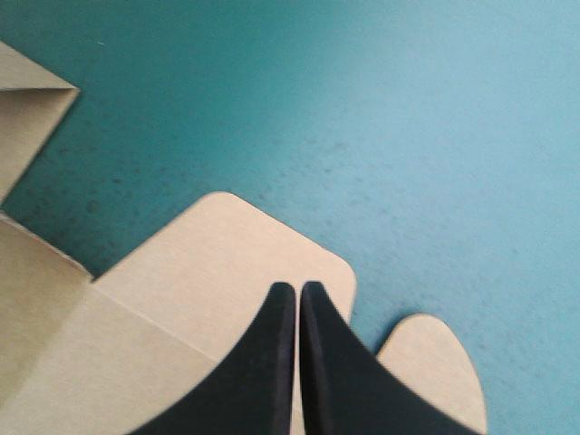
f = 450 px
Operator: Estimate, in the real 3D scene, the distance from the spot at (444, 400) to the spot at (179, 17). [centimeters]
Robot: 33.7
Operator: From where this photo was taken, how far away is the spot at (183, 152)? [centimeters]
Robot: 33.2
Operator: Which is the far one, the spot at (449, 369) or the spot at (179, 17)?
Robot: spot at (179, 17)
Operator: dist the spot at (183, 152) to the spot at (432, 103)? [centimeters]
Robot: 18.9
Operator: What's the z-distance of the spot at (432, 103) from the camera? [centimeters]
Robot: 33.5
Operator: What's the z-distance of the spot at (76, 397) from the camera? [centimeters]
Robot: 29.3
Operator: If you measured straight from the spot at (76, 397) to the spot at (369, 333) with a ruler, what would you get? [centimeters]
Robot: 19.6
